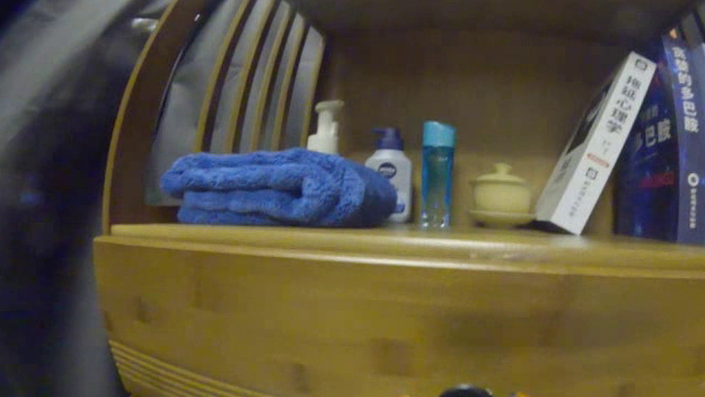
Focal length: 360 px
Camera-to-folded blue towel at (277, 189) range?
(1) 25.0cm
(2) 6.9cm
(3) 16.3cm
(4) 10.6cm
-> 1
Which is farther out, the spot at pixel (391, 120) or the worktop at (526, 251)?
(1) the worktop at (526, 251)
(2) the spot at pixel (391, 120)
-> 2
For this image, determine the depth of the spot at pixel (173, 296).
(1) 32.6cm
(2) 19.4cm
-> 2
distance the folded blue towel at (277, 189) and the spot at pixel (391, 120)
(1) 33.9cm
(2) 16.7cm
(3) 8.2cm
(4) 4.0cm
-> 1
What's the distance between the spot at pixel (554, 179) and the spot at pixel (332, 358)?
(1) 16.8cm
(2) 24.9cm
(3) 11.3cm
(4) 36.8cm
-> 4
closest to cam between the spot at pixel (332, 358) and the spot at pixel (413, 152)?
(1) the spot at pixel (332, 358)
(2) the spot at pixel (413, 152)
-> 1
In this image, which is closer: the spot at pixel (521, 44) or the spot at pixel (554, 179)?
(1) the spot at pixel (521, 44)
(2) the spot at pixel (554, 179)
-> 2
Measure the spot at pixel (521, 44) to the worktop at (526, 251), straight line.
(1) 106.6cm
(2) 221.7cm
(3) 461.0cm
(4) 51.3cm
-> 4
